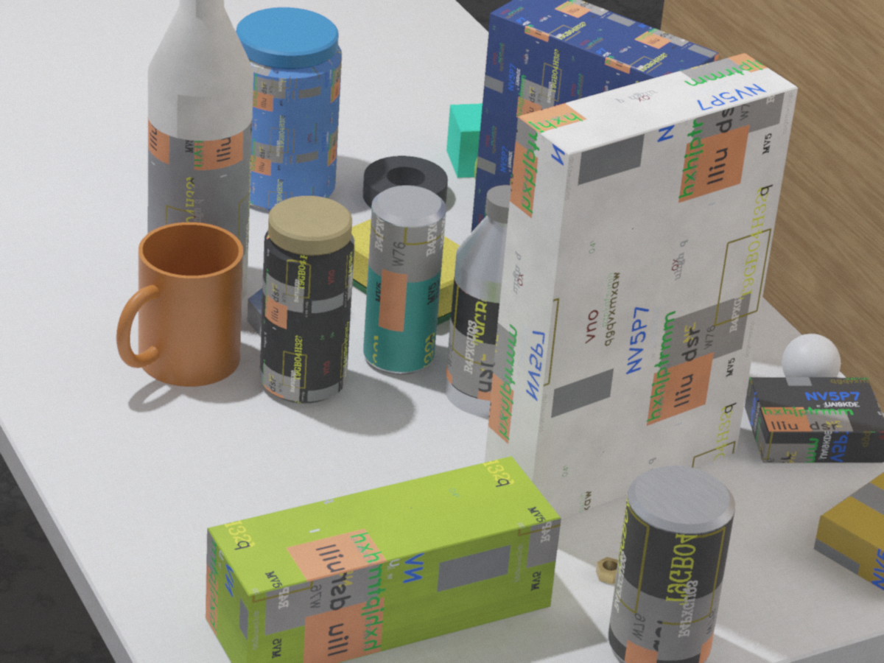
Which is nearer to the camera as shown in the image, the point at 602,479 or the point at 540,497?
the point at 540,497

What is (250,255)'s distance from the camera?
75.23 inches

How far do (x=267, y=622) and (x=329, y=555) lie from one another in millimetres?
56

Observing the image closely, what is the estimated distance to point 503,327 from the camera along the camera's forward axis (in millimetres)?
1600

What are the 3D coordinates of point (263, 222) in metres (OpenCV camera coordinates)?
(-0.142, -0.087, 1.953)

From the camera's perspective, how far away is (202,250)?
1779 mm

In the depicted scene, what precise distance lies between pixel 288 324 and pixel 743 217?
12.97 inches

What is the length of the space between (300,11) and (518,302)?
467 millimetres

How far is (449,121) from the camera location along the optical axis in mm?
2046

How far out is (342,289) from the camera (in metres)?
1.706

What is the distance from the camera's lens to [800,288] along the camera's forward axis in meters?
2.485

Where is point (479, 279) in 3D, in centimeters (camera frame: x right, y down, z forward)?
(2.6, -3.6, 169.4)

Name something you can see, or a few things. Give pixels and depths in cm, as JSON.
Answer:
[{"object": "jar", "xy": [306, 299], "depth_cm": 169.6}, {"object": "can", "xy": [670, 566], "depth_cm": 148.4}]

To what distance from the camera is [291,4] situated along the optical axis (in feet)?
7.464

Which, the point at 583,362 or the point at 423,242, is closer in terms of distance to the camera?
the point at 583,362

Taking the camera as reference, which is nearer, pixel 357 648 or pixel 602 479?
pixel 357 648

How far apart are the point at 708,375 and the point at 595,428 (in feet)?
0.317

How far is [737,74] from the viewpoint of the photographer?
1.583 meters
